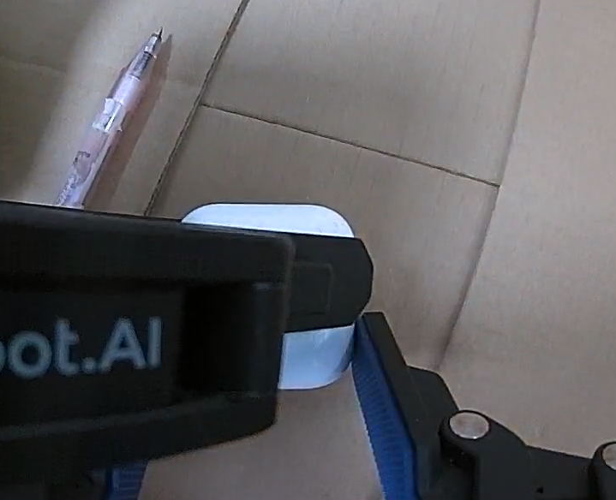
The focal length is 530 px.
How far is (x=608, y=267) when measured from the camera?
129 mm

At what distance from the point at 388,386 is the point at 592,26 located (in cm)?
12.6

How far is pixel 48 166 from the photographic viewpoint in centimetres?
16.3

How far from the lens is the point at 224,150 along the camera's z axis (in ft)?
0.50

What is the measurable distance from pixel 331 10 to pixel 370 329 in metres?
0.10

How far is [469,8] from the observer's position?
147 mm

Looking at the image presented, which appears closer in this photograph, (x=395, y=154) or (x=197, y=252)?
(x=197, y=252)

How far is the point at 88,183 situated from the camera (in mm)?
158

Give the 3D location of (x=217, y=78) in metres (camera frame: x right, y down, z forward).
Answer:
(-0.028, -0.053, 0.157)

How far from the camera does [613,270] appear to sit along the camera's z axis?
5.07 inches

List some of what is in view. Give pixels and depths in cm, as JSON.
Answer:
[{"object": "case", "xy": [314, 360], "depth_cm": 12.1}]

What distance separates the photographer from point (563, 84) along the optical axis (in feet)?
0.45

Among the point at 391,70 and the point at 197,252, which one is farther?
the point at 391,70

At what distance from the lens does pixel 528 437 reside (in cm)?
12.6

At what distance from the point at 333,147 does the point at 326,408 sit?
0.07m

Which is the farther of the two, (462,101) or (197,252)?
(462,101)

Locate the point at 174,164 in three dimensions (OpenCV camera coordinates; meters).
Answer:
(-0.040, -0.025, 0.155)

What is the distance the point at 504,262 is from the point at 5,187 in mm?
163
